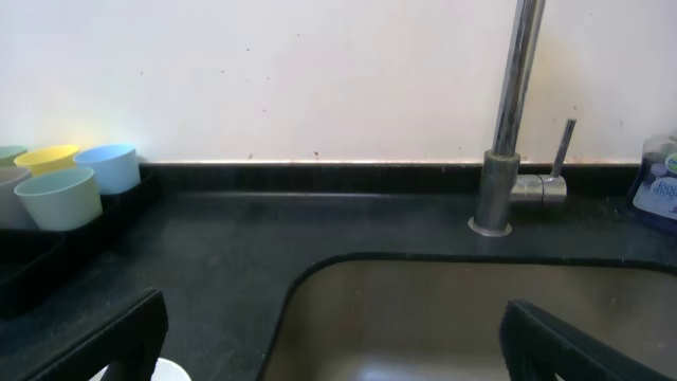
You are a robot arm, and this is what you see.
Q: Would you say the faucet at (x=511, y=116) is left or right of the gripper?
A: right
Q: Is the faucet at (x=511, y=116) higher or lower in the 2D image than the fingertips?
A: higher
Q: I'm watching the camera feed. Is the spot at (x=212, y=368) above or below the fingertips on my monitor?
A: below
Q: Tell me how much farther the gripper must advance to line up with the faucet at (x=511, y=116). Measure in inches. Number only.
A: 10.8
